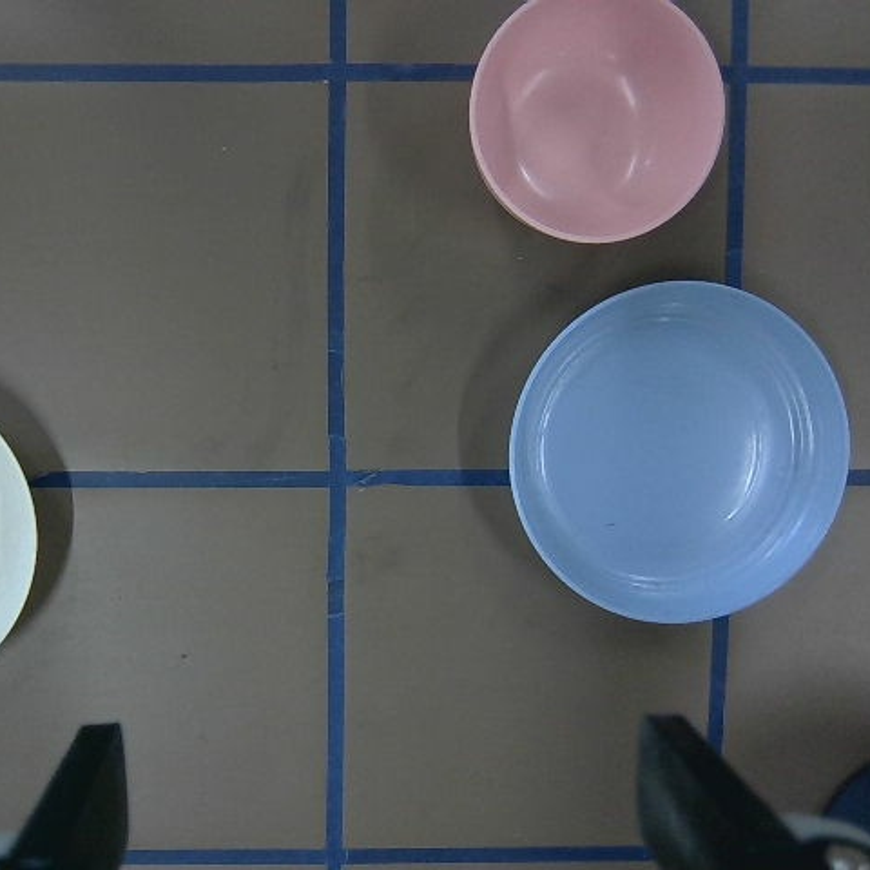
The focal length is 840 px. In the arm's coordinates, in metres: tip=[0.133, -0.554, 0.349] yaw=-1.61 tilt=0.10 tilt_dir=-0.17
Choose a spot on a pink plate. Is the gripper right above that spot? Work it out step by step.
Pink plate: at (597, 95)
Spot straight below the gripper: (328, 522)
Offset right in the picture ≈ 0.160 m
Offset up in the picture ≈ 0.248 m
Picture right, in the arm's axes = (cos(yaw), sin(yaw)) = (cos(-1.61), sin(-1.61)) = (-0.039, -0.999)
Picture up, in the arm's axes = (-sin(yaw), cos(yaw)) = (0.999, -0.039)
Move = offset right × picture right + offset up × picture up = 0.160 × (-0.039, -0.999) + 0.248 × (0.999, -0.039) = (0.242, -0.170) m
New position = tip + move = (0.133, -0.554) + (0.242, -0.170) = (0.375, -0.724) m
Length of the move = √(0.242² + (-0.170)²) = 0.296 m
Lined up (within 0.02 m)? 0.296 ≥ 0.02, so no
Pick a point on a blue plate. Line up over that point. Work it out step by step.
Blue plate: at (682, 426)
Spot straight below the gripper: (328, 522)
Offset right in the picture ≈ 0.215 m
Offset up in the picture ≈ 0.054 m
Picture right, in the arm's axes = (cos(yaw), sin(yaw)) = (cos(-1.61), sin(-1.61)) = (-0.039, -0.999)
Picture up, in the arm's axes = (-sin(yaw), cos(yaw)) = (0.999, -0.039)
Move = offset right × picture right + offset up × picture up = 0.215 × (-0.039, -0.999) + 0.054 × (0.999, -0.039) = (0.046, -0.217) m
New position = tip + move = (0.133, -0.554) + (0.046, -0.217) = (0.179, -0.771) m
Length of the move = √(0.046² + (-0.217)²) = 0.222 m
Lined up already (within 0.02 m)? 0.222 ≥ 0.02, so no
